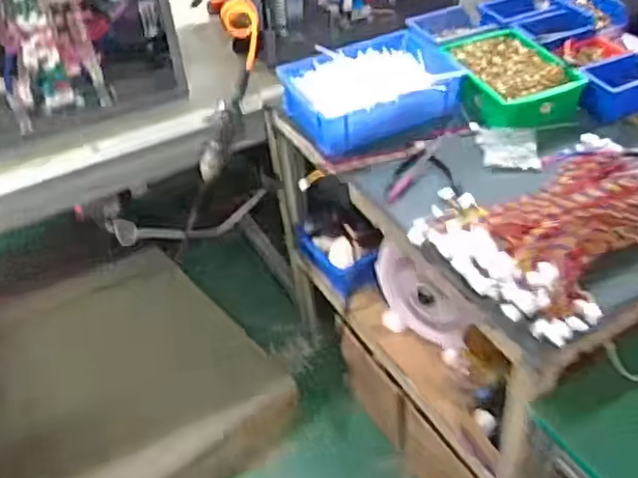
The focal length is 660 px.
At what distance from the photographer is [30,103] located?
4.186 ft

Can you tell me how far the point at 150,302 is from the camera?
1.772 meters

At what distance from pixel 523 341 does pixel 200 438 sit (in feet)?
3.347

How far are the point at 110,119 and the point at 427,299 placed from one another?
29.12 inches

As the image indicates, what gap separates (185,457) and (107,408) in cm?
33.7

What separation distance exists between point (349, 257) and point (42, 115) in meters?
0.681

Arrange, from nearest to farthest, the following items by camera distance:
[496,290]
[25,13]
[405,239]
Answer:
[496,290] → [405,239] → [25,13]

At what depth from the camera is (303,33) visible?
1.551 m

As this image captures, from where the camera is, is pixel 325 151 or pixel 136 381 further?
pixel 136 381

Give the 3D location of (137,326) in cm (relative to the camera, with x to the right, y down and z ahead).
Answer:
(-48.7, 23.5, 178.1)

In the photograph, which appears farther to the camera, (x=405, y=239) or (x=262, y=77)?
(x=262, y=77)

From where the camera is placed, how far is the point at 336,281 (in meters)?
1.455

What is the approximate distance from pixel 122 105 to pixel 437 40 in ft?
2.140

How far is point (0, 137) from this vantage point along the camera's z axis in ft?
4.406

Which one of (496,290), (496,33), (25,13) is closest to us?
(496,290)

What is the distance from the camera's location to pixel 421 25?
1388mm

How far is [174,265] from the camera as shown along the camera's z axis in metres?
1.764

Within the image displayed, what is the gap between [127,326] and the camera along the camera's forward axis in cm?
177.9

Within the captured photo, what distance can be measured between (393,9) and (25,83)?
83.7cm

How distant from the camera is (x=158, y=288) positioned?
1.763 meters

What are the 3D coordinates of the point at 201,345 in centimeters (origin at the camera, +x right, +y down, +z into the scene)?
(-31.5, 28.9, 177.8)

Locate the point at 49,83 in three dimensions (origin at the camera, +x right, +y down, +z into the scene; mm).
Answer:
(-518, -299, 1297)

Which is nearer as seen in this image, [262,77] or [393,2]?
[262,77]
